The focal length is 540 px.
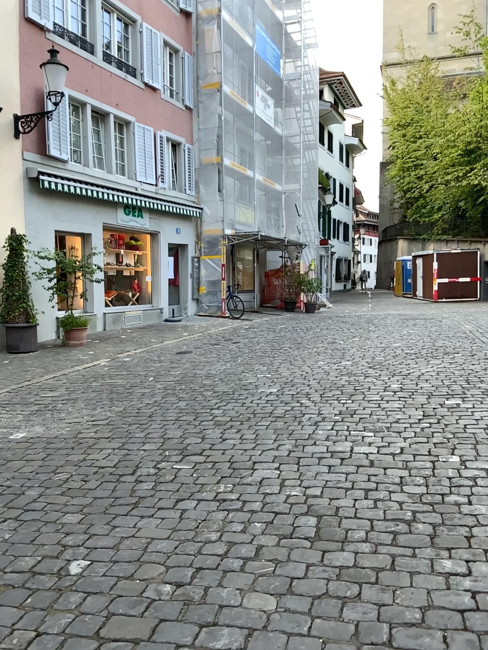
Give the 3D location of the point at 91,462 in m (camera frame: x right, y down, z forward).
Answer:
(-1.15, 1.04, 4.06)

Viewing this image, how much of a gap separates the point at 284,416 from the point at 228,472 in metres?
1.33

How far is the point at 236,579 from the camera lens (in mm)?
2387

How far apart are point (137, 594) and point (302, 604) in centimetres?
71

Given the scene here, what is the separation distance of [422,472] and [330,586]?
1.36 meters

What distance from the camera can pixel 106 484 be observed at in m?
3.58

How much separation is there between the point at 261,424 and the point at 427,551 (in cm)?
232

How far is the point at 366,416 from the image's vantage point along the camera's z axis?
4.70 m

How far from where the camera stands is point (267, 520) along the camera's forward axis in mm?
2916

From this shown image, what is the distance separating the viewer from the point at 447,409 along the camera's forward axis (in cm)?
473

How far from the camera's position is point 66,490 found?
3.55 metres

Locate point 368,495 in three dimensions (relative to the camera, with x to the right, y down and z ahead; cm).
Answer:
(72, 100, 313)

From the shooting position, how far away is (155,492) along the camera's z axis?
3393 mm

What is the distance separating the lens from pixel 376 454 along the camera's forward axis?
377cm

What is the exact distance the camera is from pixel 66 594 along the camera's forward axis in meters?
2.38

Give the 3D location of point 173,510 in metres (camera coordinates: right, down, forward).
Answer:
(-0.42, 1.08, 3.12)
